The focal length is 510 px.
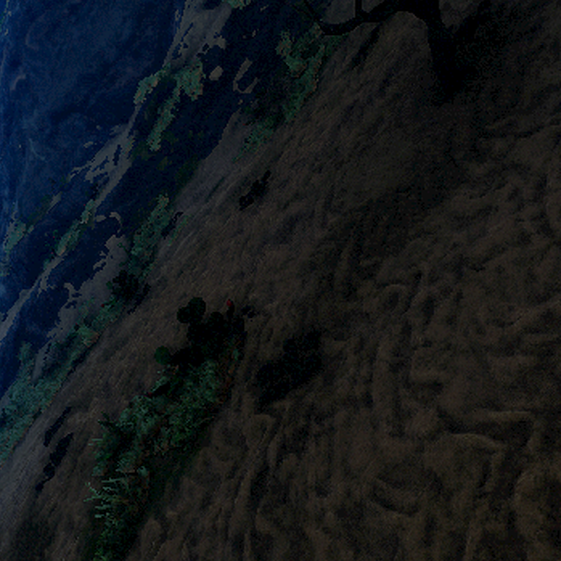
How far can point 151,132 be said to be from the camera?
15791mm

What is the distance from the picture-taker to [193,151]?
1430 centimetres

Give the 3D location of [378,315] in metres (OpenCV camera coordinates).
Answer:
(0.68, 0.23, 3.48)

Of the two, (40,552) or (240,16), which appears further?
(240,16)

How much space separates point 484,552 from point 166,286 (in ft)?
27.6

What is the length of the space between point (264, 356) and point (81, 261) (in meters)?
14.0

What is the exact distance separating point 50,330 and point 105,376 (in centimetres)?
906

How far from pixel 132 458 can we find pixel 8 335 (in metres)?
16.3

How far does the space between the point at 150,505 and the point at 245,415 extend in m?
1.35

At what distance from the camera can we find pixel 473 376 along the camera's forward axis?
252cm

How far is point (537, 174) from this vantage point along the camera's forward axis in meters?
2.92

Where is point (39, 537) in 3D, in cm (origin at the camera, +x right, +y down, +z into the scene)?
(-308, 330, 715)

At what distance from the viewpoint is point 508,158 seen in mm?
3216

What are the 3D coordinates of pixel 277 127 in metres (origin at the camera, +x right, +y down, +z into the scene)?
(-0.03, -3.05, 10.05)

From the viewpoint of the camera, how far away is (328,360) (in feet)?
12.2

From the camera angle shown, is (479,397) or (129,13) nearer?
(479,397)

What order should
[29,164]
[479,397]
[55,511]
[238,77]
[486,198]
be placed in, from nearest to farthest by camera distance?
1. [479,397]
2. [486,198]
3. [55,511]
4. [238,77]
5. [29,164]

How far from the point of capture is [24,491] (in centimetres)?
942

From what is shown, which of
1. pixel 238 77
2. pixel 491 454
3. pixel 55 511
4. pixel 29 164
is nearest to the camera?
pixel 491 454

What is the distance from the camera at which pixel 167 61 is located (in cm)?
1705

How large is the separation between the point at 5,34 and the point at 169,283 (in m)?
20.9

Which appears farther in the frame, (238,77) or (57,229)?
(57,229)

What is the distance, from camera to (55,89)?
21.9m
